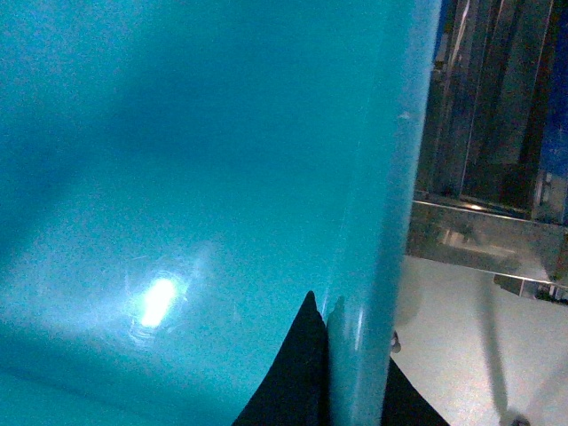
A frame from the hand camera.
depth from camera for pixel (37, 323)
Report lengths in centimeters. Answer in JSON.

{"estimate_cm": 17.2}

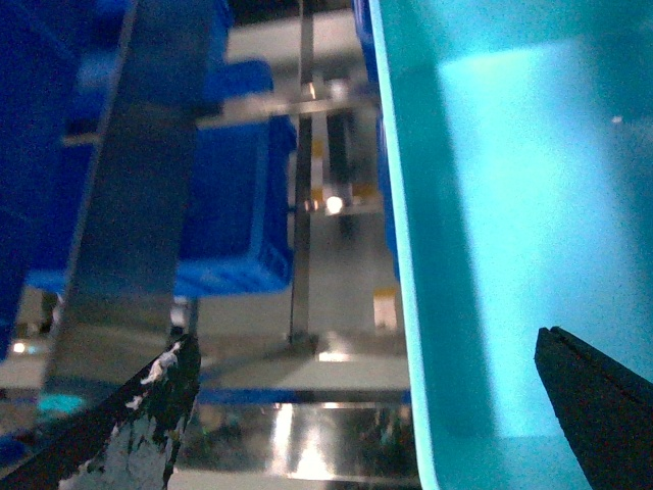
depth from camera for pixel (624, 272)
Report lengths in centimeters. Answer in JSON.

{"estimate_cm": 21.6}

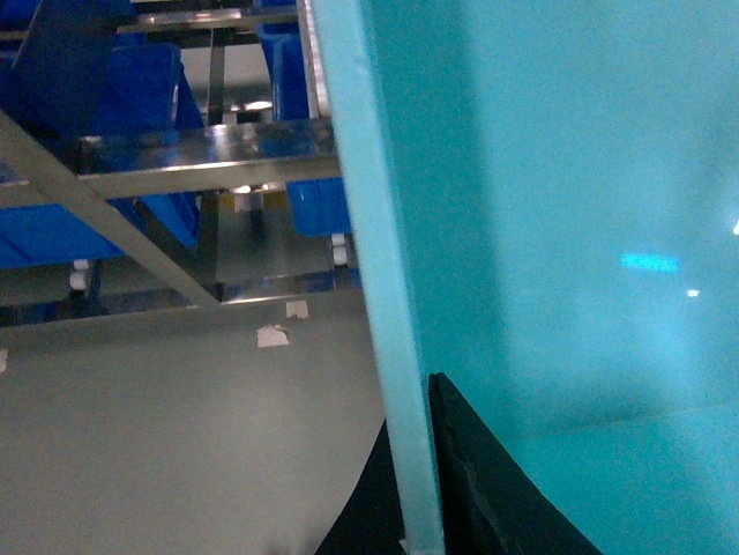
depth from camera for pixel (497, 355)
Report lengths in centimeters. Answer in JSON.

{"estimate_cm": 15.4}

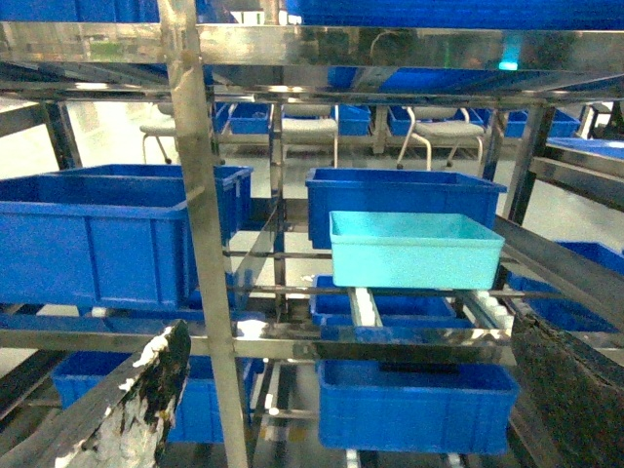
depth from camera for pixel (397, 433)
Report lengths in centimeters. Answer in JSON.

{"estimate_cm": 84.7}

